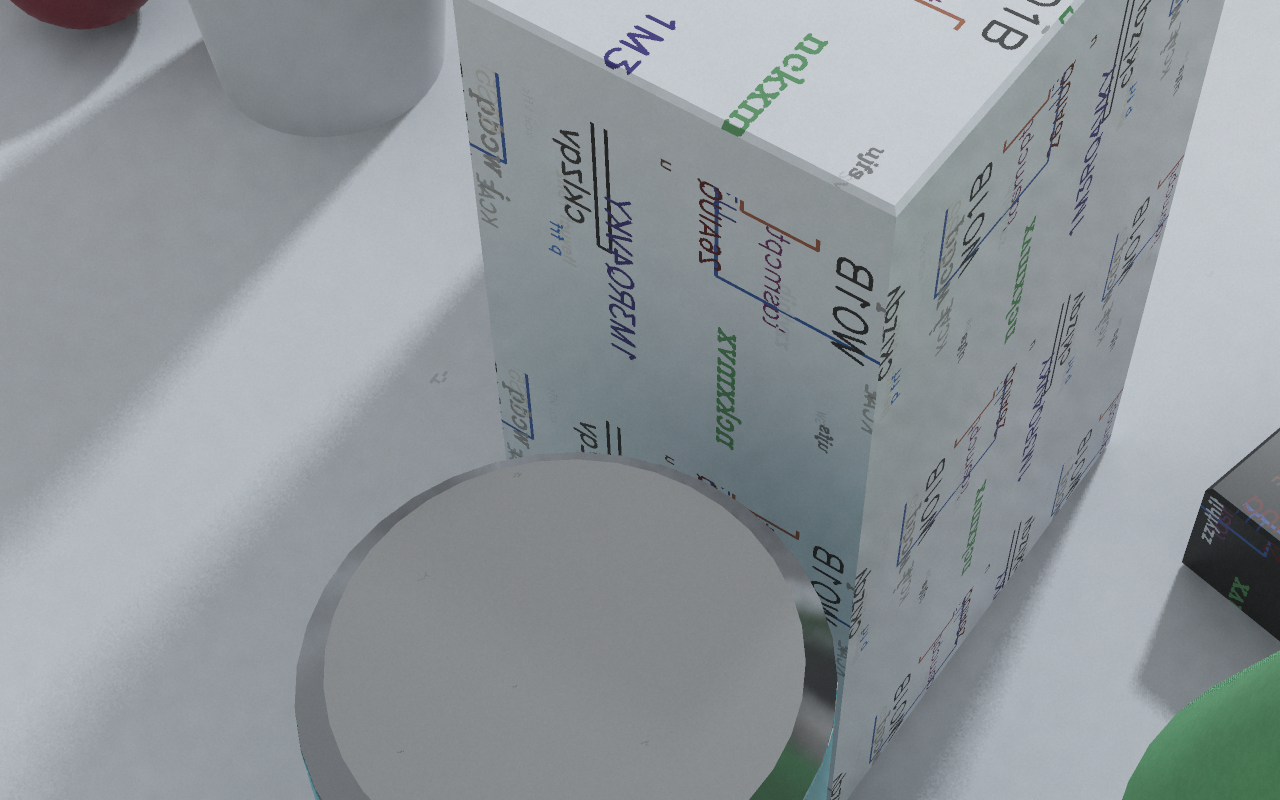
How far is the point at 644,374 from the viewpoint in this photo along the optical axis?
0.314 m

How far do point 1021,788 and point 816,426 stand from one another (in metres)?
0.119

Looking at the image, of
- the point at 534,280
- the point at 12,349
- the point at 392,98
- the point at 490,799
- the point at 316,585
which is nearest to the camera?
the point at 490,799

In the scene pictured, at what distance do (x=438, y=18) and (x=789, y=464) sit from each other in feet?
0.681

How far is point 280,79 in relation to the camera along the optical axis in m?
0.468

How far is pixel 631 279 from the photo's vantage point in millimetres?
298

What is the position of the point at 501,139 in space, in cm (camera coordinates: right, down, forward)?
(-1.9, -3.5, 29.4)

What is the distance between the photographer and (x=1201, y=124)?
0.481 m

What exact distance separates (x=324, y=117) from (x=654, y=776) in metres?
0.259

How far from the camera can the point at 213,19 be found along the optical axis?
1.510 ft

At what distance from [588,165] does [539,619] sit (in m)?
0.061

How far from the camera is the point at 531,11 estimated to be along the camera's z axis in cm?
27.4

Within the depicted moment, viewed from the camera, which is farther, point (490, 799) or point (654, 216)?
point (654, 216)

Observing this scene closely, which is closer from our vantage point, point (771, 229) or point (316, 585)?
point (771, 229)

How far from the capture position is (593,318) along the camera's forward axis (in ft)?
1.022

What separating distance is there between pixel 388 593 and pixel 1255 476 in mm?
190

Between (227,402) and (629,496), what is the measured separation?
0.183 metres

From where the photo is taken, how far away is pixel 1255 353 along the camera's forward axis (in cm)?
44.2

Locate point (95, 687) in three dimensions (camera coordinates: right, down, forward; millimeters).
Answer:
(-100, 53, 401)

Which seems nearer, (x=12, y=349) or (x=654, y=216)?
(x=654, y=216)

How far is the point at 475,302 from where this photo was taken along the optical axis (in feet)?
1.490

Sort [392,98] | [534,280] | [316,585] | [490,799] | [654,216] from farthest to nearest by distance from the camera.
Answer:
[392,98] → [316,585] → [534,280] → [654,216] → [490,799]

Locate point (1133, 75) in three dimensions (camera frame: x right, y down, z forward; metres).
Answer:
(0.071, -0.046, 0.312)
